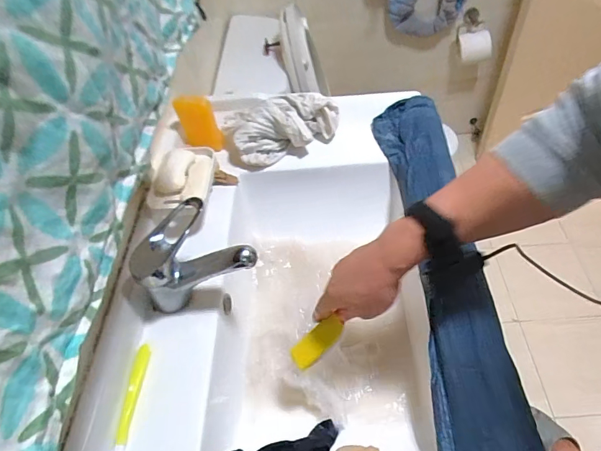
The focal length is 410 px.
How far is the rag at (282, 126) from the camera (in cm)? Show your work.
Opposite edges: (225, 134), (339, 113)
Physical size ≈ 20.8 cm
Apparent size = √((339 - 225)² + (134 - 113)²) = 116 px
Distance from the camera = focal length · physical size / apparent size = 410 · 20.8 / 116 = 73.5 cm
